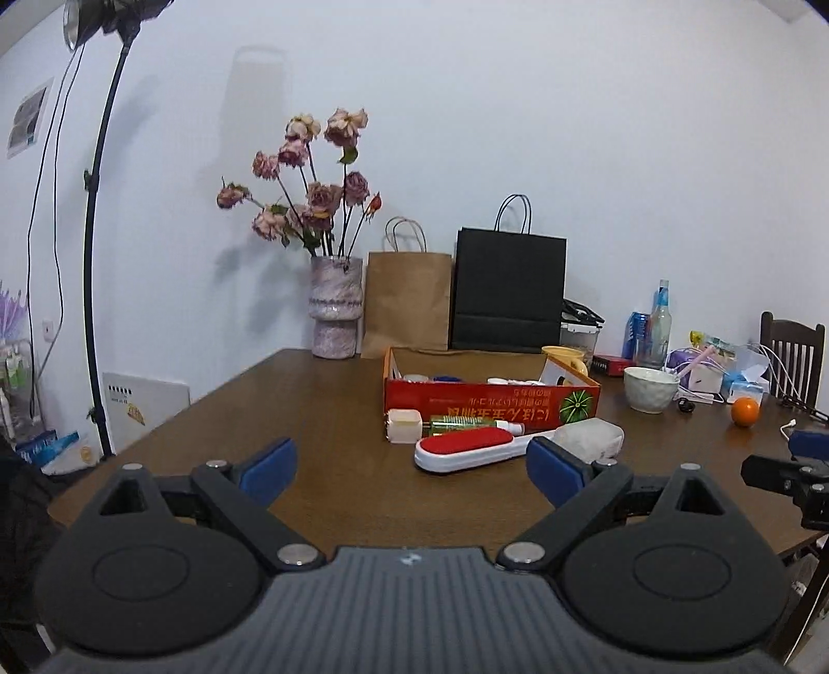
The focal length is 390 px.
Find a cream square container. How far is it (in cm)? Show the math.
Location: (403, 424)
Endpoints: (385, 426), (423, 427)
Apparent size = sqrt((423 - 385)**2 + (427 - 426)**2) = 38 px
Actual size ~ 4.8 cm
Depth = focal length * actual size / apparent size = 390 * 4.8 / 38 = 49.3 cm
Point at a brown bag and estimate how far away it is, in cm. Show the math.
Location: (406, 304)
Endpoints: (365, 286), (450, 291)
Apparent size = sqrt((450 - 365)**2 + (291 - 286)**2) = 85 px
Actual size ~ 21.0 cm
Depth = focal length * actual size / apparent size = 390 * 21.0 / 85 = 96.4 cm
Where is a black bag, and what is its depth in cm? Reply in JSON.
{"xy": [508, 290], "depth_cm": 86.0}
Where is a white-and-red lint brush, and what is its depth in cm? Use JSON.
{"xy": [467, 448], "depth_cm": 42.3}
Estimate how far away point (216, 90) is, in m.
0.881
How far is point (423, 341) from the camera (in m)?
0.914
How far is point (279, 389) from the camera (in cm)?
65.9
